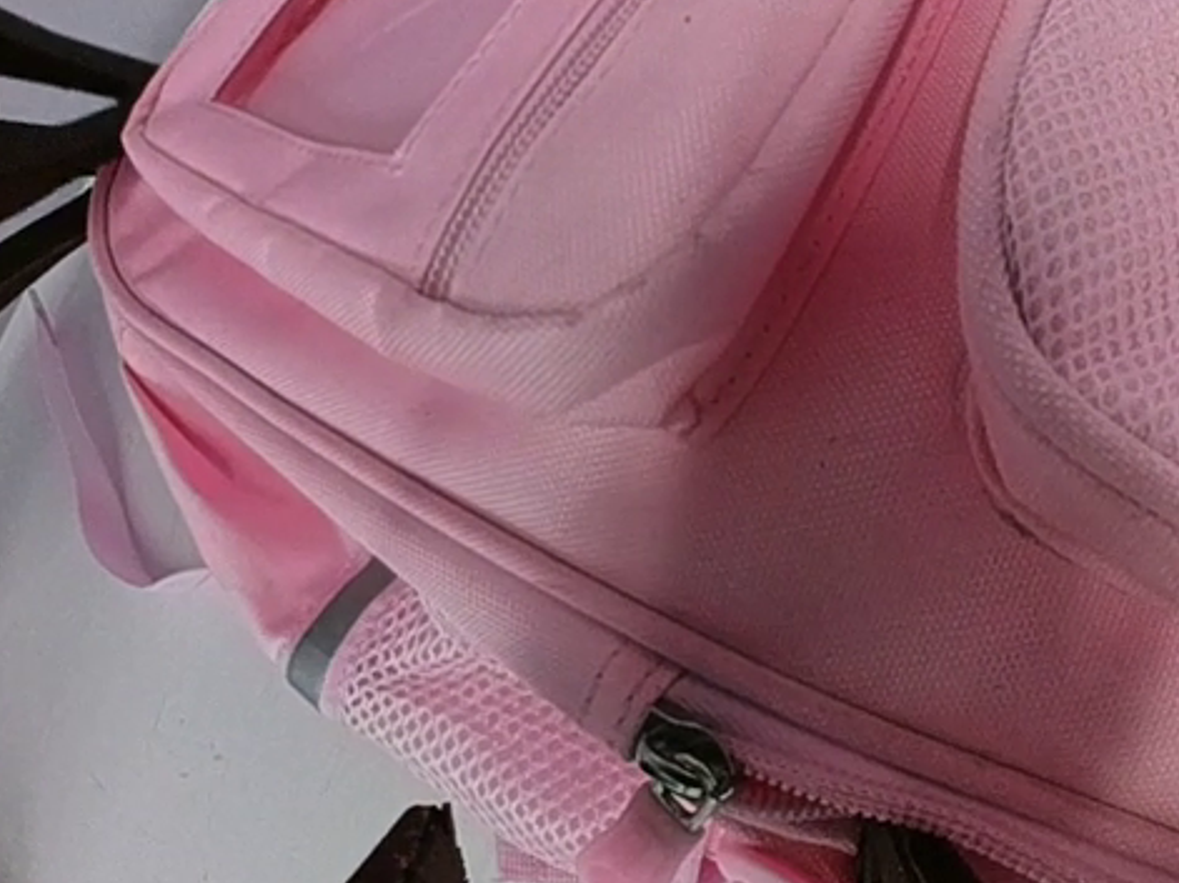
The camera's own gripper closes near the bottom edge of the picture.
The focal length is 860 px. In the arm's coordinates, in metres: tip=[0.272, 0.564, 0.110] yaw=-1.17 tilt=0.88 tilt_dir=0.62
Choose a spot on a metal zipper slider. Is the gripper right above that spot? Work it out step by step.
Metal zipper slider: pixel (684, 764)
Where the gripper would land: (778, 793)
Gap right in the image ≈ 0.007 m (as if seen from straight overhead; perspective puts the point's pixel left of the landing spot)
Gap up in the image ≈ 0.011 m
Image right, in the arm's axes = (cos(yaw), sin(yaw)) = (cos(-1.17), sin(-1.17)) = (0.390, -0.921)
Image up, in the arm's axes = (-sin(yaw), cos(yaw)) = (0.921, 0.390)
Move = gap right × image right + gap up × image up = 0.007 × (0.390, -0.921) + 0.011 × (0.921, 0.390) = (0.013, -0.002) m
New position = tip + move = (0.272, 0.564) + (0.013, -0.002) = (0.285, 0.562) m
Length of the move = √(0.013² + (-0.002)²) = 0.013 m
Lined up (within 0.02 m)? 0.013 < 0.02, so yes
